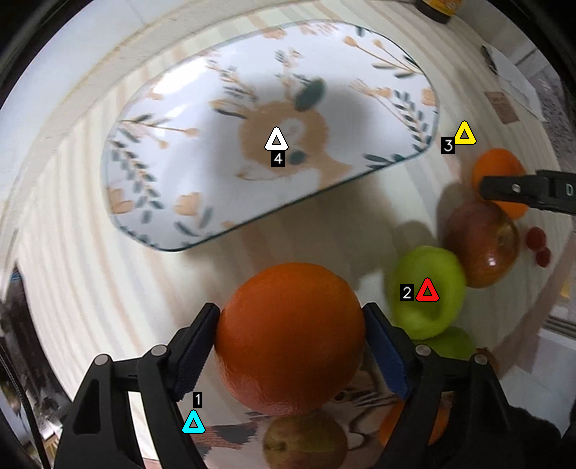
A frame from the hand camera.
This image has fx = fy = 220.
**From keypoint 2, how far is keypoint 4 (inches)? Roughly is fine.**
6 in or so.

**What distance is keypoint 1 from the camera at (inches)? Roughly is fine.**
It's 6 in away.

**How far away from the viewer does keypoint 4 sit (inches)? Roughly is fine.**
Looks like 6 in.

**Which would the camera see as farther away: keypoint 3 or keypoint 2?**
That's keypoint 3.

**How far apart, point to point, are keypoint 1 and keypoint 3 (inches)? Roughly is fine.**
approx 16 in

